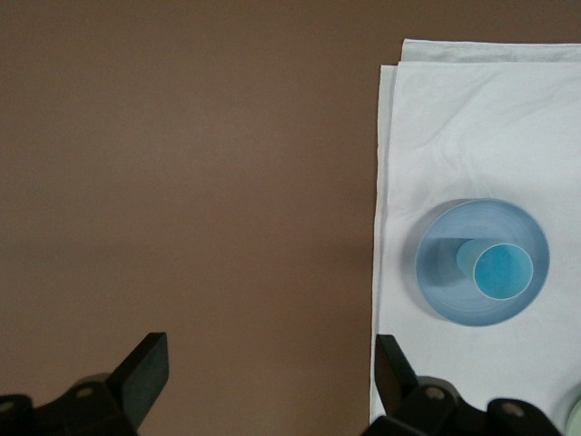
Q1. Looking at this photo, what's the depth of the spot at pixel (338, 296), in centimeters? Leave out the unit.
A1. 56.2

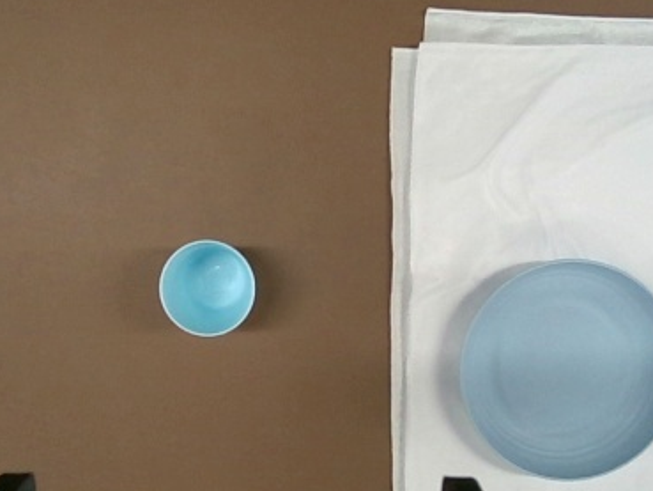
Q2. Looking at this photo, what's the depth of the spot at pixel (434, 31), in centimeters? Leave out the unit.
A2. 62.6

